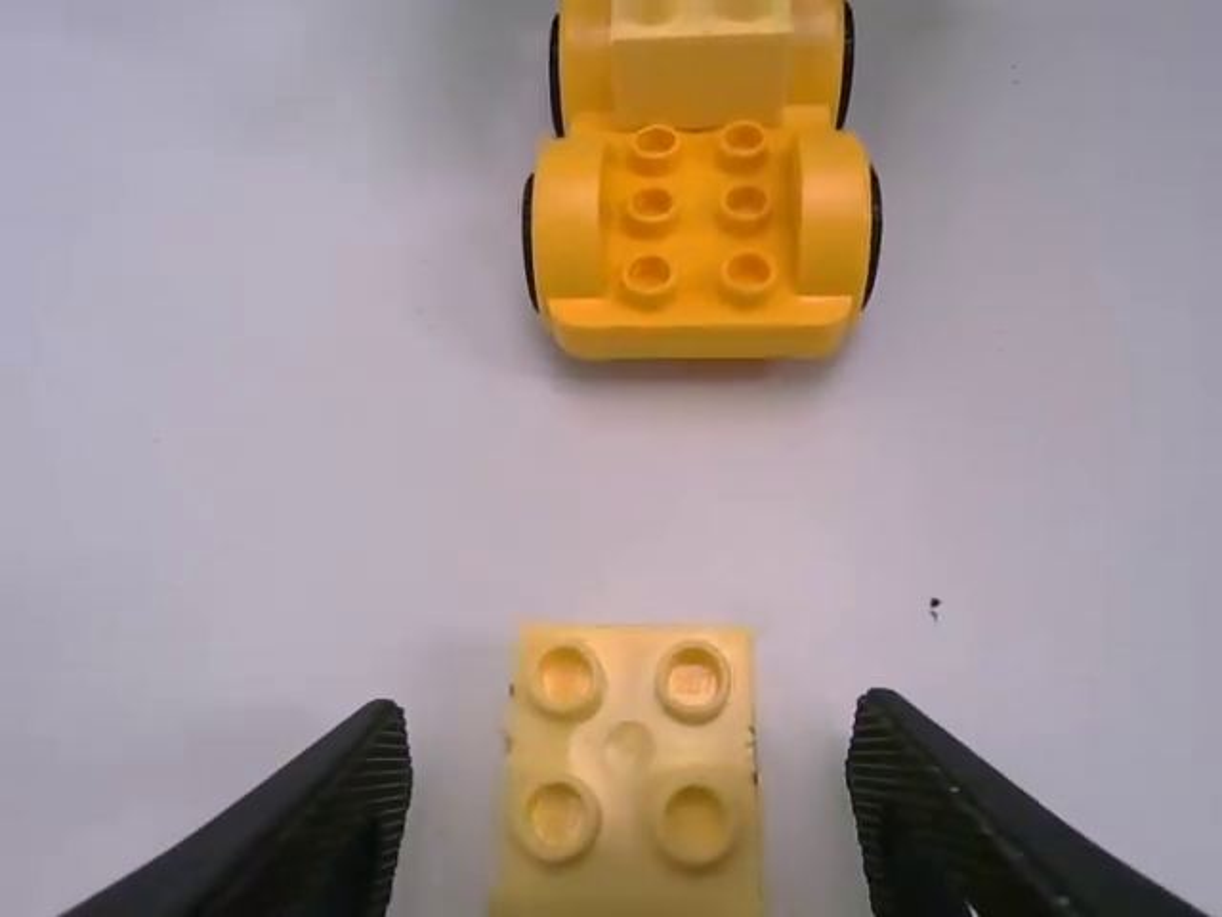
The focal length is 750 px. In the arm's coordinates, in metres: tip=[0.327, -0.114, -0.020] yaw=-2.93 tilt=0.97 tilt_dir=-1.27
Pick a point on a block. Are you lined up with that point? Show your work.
Block: pixel (631, 763)
Going straight down, the gripper lands at: (631, 736)
Error right in the image ~ 0.000 m
Error up in the image ~ -0.003 m
Image right, in the arm's axes = (cos(yaw), sin(yaw)) = (cos(-2.93), sin(-2.93)) = (-0.978, -0.210)
Image up, in the arm's axes = (-sin(yaw), cos(yaw)) = (0.210, -0.978)
Move = error right * image right + error up * image up = 0.000 * (-0.978, -0.210) + (-0.003) * (0.210, -0.978) = (-0.001, 0.003) m
Goal = tip + move = (0.327, -0.114) + (-0.001, 0.003) = (0.326, -0.111) m
Distance to move = sqrt((-0.001)**2 + 0.003**2) = 0.003 m
Lined up (within 0.02 m)? 0.003 < 0.02, so yes
